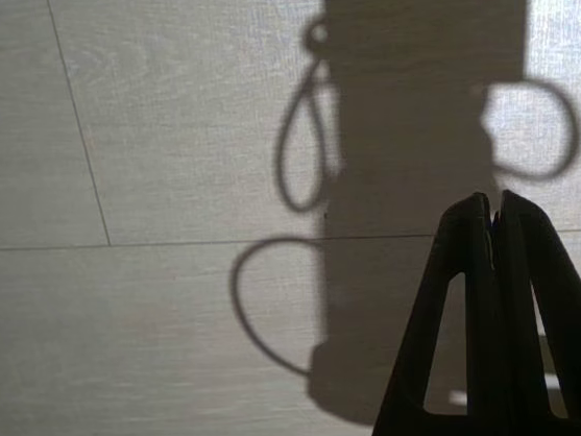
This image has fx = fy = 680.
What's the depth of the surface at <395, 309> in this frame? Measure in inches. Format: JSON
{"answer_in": 20.2}

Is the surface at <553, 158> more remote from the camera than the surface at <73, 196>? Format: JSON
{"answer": false}

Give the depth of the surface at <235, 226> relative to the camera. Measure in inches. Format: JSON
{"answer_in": 20.3}

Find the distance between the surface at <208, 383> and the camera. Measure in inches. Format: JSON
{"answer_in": 22.7}

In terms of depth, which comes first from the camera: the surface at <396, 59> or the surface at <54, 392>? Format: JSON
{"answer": "surface at <396, 59>"}

